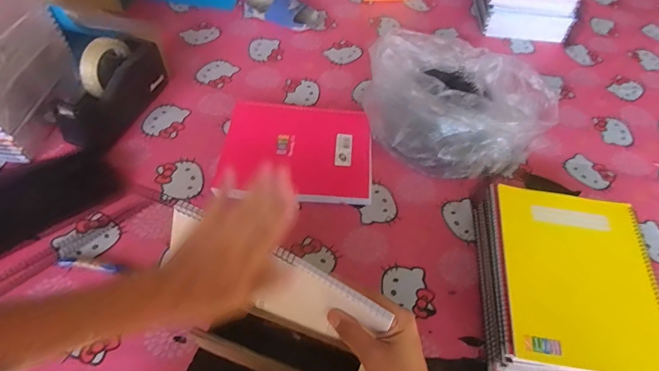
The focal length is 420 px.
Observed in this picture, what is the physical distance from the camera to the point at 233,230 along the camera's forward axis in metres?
0.396

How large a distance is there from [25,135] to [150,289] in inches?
19.09

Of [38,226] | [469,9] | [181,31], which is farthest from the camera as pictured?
[469,9]

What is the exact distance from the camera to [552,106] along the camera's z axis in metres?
0.701

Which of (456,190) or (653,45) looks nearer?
(456,190)

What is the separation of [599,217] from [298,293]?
45.2cm

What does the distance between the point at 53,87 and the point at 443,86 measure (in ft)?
2.192

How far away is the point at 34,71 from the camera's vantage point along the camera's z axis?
28.15 inches

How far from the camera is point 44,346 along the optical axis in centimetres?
35.8

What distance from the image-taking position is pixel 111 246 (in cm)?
63.9

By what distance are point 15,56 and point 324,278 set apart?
2.044ft

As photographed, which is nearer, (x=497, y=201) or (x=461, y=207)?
(x=497, y=201)

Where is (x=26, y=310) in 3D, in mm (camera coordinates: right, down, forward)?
(-246, 102, 360)

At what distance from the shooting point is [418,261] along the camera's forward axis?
632 mm

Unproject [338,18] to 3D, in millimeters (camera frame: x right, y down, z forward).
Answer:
(23, -409, 1021)

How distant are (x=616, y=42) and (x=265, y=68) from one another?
89.6 centimetres

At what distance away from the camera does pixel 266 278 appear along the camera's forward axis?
1.336ft

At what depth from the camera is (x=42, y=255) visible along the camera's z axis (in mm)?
623

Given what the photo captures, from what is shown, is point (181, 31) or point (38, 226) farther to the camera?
point (181, 31)

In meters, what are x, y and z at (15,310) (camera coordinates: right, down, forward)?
(-0.251, 0.100, 0.355)

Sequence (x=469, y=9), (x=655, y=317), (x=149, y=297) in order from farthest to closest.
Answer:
(x=469, y=9)
(x=655, y=317)
(x=149, y=297)

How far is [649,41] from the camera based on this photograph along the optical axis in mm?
1051

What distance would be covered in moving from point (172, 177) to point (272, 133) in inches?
7.12
